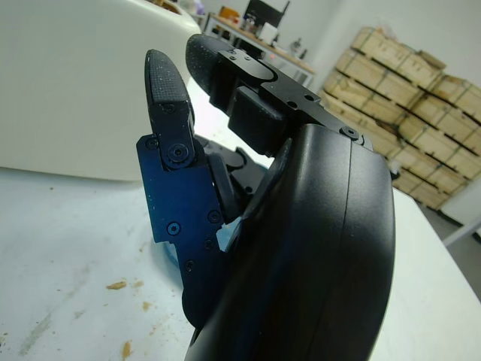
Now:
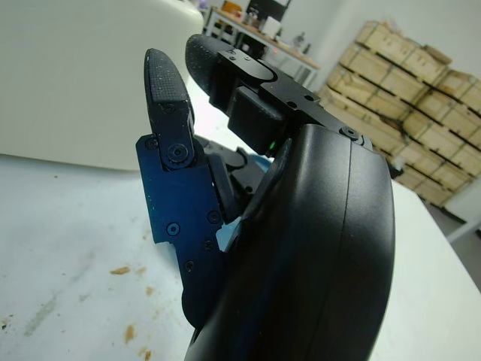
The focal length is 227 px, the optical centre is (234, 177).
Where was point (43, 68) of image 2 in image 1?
[39, 80]
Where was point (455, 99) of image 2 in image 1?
[449, 103]
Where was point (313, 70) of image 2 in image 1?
[310, 75]
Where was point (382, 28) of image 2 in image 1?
[378, 34]
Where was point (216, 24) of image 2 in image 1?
[213, 30]
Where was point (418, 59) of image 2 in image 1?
[413, 64]
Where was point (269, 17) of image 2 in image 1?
[266, 23]
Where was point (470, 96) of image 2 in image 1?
[465, 100]
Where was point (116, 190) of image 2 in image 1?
[112, 201]
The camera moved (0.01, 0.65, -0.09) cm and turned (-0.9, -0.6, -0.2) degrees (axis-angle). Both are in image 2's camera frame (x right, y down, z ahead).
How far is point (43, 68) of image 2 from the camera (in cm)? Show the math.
In image 1: (39, 80)
Lens distortion: small
Corrected for the turn = (39, 80) rotated by (0.9, 0.6, 0.2) degrees = (42, 76)
Disparity in y = 76 - 68 = 8 px, too small to triangulate
Depth ≈ 15.0 cm
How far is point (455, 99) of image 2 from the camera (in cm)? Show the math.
In image 1: (449, 103)
Lens distortion: too large to triangulate
Depth ≈ 222.9 cm
